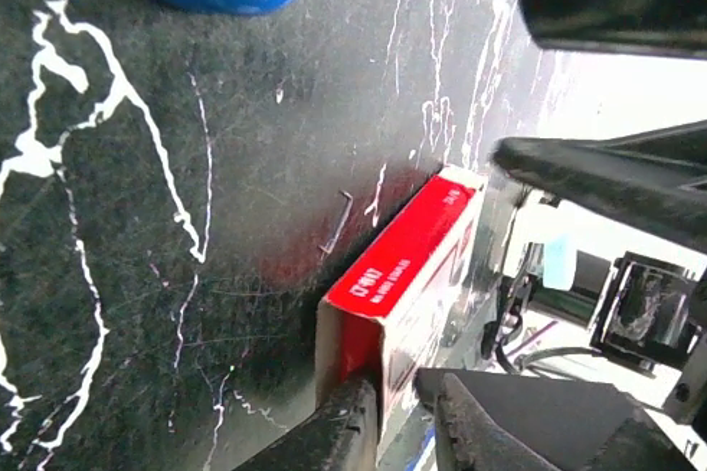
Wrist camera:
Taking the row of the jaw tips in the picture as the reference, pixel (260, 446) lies below it.
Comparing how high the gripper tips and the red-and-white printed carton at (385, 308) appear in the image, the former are lower.
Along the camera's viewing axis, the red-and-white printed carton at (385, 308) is 13.4 centimeters out.
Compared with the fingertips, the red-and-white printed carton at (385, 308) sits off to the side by 0.4 centimeters to the left.
